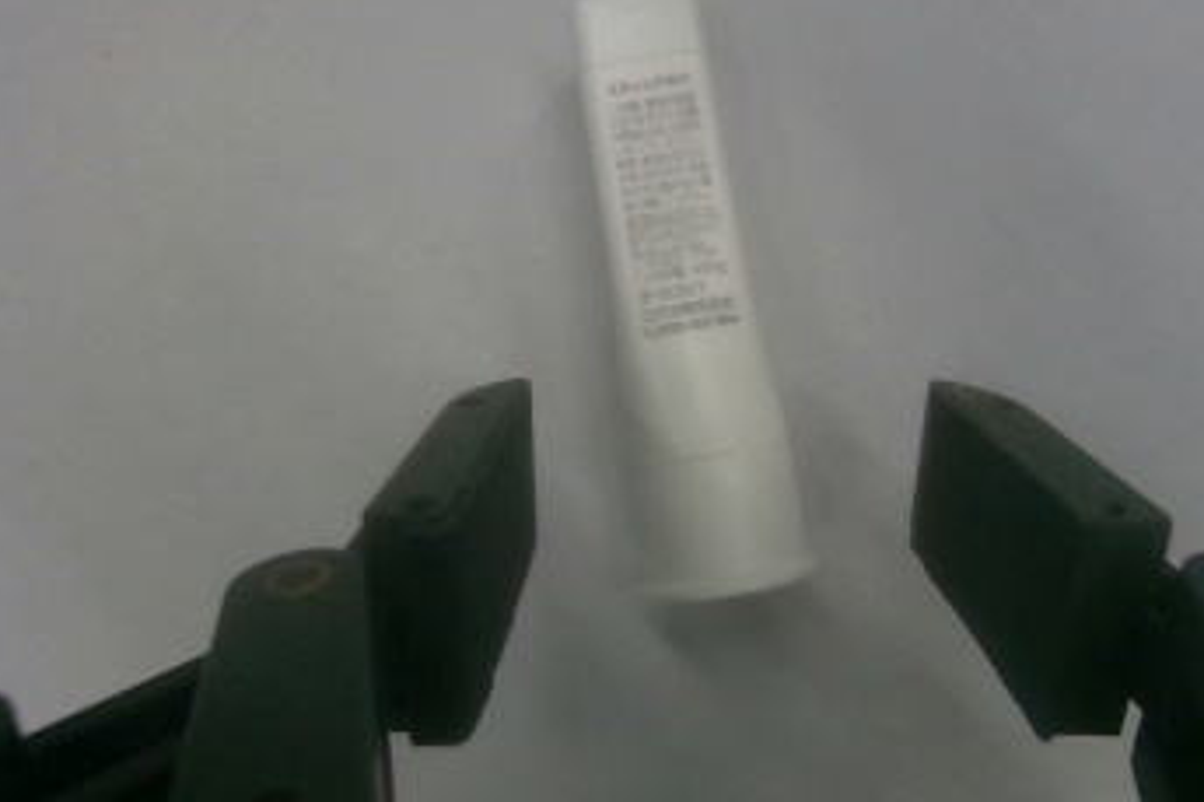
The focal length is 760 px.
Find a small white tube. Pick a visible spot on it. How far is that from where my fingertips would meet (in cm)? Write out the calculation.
Where the fingertips would meet: at (717, 426), depth ≈ 11.2 cm
Small white tube: at (722, 548), depth ≈ 10.0 cm
Forward = object depth - fingertip depth = 10.0 - 11.2 = -1.2 cm
Right of the fingertips ≈ 0.0 cm
Down from the fingertips ≈ 1.5 cm
Straight-line distance = √(forward² + right² + down²) = √((-1.2)² + 0.0² + 1.5²) = 1.9 cm
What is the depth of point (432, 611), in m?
0.065
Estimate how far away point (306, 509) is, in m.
0.127
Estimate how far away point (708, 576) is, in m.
0.101
